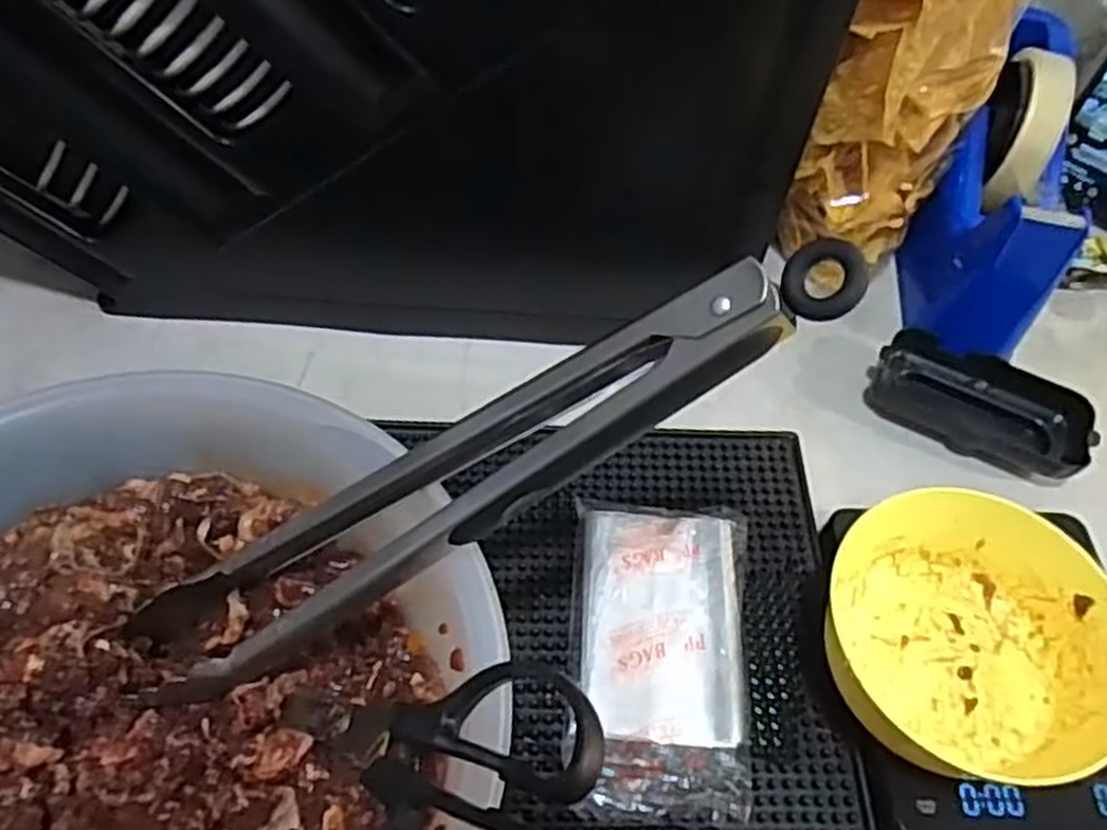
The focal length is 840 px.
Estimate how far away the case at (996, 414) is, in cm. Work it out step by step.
Edges: (873, 368), (1091, 460)
Actual size ≈ 13.0 cm
Size in pixels = √((1091 - 873)² + (460 - 368)²) = 237 px
Depth = focal length × actual size / size in pixels = 840 × 13.0 / 237 = 46.1 cm
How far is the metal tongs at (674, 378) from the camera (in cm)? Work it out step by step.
Edges: (153, 693), (868, 274)
Actual size ≈ 27.3 cm
Size in pixels = √((868 - 153)² + (693 - 274)²) = 829 px
Depth = focal length × actual size / size in pixels = 840 × 27.3 / 829 = 27.7 cm
